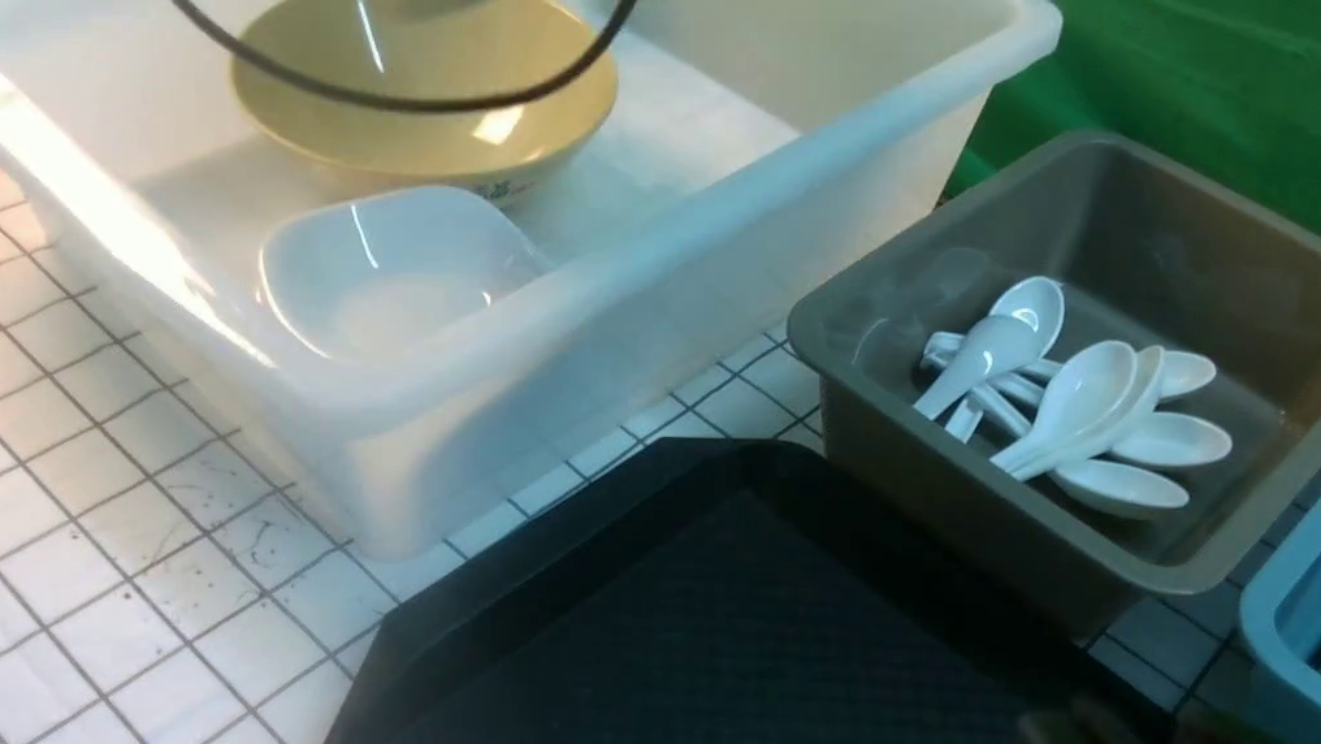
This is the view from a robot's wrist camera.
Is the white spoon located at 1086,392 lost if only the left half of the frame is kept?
Yes.

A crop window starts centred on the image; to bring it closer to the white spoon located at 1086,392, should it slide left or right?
Right.

